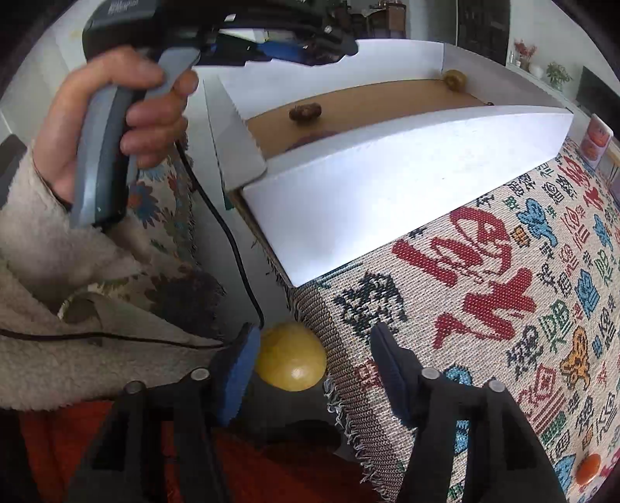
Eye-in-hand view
Question: Give me the range from the camera to point (x=329, y=380). In cm, please.
Answer: Looks like 14.0 centimetres.

Question: How far does the camera sit from point (x=312, y=204)? In cm, please.
Answer: Depth: 11.1 centimetres.

Question: Where along the depth axis is point (x=278, y=107), counting from the camera? In cm, please.
Answer: 31.7 centimetres, roughly.

Question: How far does point (x=448, y=100) lie from the point of view of this shot? In cm, please.
Answer: Depth: 28.2 centimetres.

